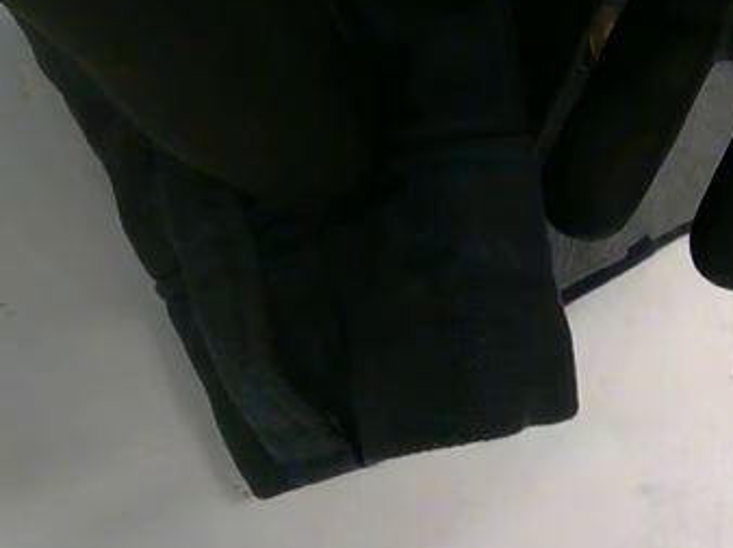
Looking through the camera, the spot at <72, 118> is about 15.1 cm away.
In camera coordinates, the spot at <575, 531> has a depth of 18.0 cm.
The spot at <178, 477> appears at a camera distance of 14.7 cm.
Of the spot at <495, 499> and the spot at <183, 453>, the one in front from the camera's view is the spot at <183, 453>.
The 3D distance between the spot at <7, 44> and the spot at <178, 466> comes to 7.6 cm.
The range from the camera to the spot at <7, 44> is 14.9 cm.
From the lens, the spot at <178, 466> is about 14.8 cm away.
